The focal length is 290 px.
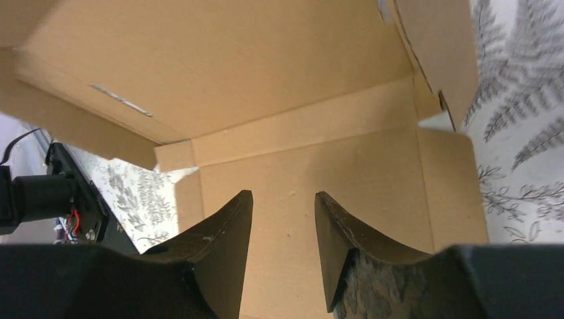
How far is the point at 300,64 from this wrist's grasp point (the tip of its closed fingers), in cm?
7.6

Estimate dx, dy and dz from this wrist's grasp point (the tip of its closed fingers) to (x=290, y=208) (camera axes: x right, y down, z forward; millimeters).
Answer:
(5, 16, 67)

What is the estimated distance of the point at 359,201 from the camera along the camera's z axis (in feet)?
0.607

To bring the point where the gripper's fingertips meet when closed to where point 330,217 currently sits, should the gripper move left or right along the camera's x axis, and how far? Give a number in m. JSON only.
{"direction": "right", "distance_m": 0.017}

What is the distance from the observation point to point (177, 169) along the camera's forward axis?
0.936ft

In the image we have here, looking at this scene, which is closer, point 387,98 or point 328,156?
point 387,98

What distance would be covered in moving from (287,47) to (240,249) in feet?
0.346

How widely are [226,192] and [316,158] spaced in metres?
0.094

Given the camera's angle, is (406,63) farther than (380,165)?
No

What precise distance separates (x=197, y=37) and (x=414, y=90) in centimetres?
12.3

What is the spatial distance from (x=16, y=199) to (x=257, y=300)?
1.138 ft

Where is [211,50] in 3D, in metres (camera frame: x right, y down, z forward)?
(-0.040, -0.062, 0.158)

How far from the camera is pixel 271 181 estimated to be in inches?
8.90

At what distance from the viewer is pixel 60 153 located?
0.445m

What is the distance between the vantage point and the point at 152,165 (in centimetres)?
28.9

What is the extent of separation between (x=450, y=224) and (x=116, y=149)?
10.46 inches

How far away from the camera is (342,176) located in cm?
19.2

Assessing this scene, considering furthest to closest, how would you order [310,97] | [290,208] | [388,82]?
[290,208]
[310,97]
[388,82]

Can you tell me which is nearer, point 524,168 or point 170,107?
point 524,168

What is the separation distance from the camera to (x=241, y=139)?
0.241 m

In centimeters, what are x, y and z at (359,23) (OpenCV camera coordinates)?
(3.5, -6.5, 13.4)

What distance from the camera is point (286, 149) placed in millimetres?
216

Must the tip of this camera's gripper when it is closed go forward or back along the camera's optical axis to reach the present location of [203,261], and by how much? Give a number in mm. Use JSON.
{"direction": "back", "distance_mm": 86}

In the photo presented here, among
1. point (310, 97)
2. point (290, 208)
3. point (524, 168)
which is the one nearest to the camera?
point (524, 168)

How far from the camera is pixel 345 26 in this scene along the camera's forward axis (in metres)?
0.137

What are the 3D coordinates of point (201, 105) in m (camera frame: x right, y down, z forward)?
(-0.062, -0.042, 0.212)

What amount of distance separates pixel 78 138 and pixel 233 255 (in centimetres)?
20.7
